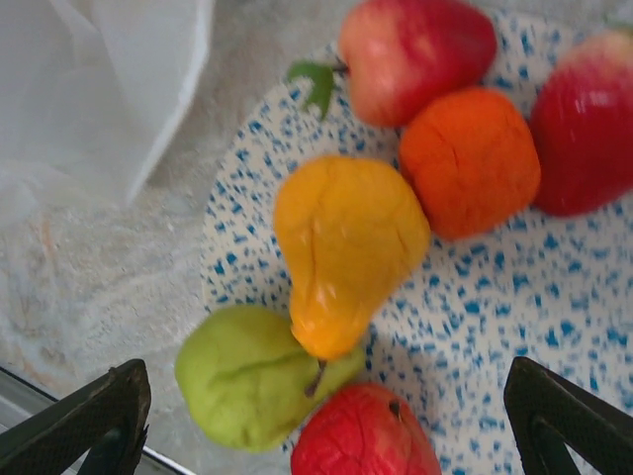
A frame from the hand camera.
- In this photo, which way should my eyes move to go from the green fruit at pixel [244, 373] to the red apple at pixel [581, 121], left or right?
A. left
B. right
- B
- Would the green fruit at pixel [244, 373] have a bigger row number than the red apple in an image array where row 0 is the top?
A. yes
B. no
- A
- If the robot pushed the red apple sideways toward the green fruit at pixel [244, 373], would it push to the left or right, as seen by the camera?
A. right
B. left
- B
